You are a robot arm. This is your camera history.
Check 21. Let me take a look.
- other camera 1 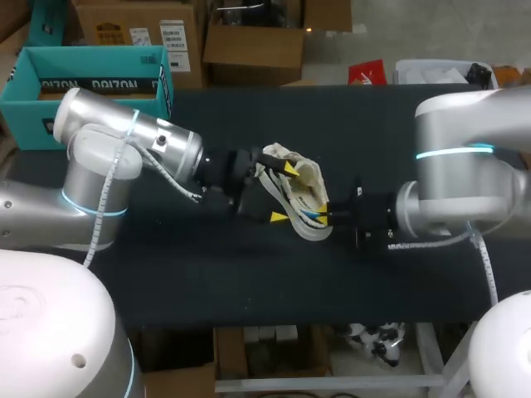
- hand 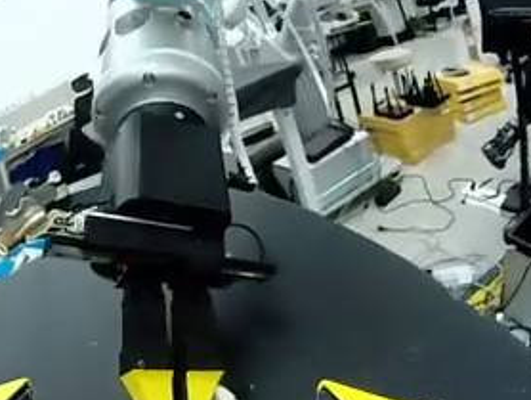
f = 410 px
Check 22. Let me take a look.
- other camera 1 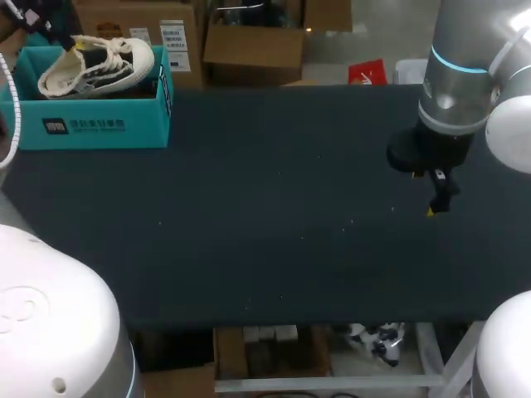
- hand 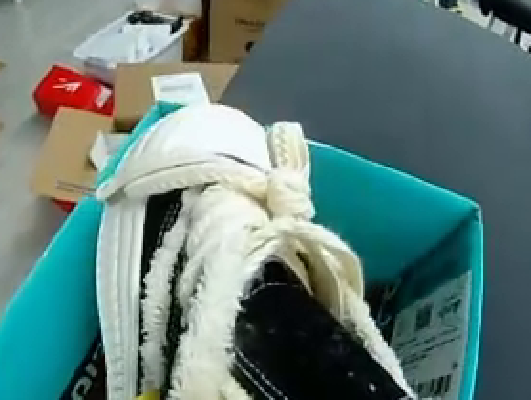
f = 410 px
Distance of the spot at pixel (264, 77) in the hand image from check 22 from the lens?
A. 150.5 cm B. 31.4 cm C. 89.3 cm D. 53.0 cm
D. 53.0 cm
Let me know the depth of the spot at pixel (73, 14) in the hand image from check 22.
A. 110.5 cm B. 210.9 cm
B. 210.9 cm
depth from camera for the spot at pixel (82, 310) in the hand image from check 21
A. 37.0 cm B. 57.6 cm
A. 37.0 cm
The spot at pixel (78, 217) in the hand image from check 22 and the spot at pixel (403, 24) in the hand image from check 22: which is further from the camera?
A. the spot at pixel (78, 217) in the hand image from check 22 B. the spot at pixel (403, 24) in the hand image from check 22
B. the spot at pixel (403, 24) in the hand image from check 22
